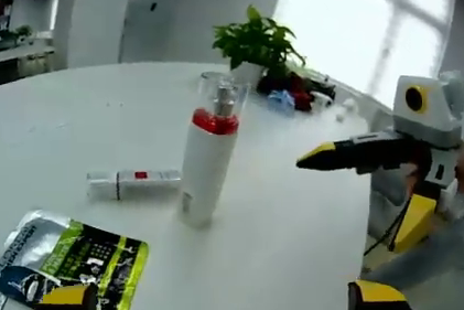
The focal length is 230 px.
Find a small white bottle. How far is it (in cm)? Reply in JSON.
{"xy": [213, 129], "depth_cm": 20.0}
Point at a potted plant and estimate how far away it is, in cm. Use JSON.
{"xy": [257, 44], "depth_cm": 76.5}
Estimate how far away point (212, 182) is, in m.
0.235
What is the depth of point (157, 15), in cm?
233.8
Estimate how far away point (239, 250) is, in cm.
25.6
